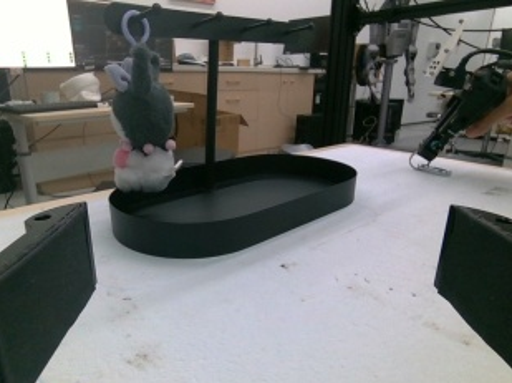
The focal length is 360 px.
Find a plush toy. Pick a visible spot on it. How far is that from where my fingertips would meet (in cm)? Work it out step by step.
Where the fingertips would meet: pixel (261, 218), depth: about 11.2 cm
Plush toy: pixel (141, 103), depth: about 30.3 cm
Ahead = object depth - fingertip depth = 30.3 - 11.2 = 19.1 cm
Right of the fingertips: about -8.3 cm
Down from the fingertips: about -8.6 cm
Distance = sqrt(ahead^2 + right^2 + down^2) = sqrt(19.1^2 + (-8.3)^2 + (-8.6)^2) = 22.5 cm
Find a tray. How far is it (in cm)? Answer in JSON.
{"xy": [232, 203], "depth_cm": 39.4}
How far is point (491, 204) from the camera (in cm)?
40.0
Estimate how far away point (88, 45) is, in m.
1.703
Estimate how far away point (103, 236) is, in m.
0.312
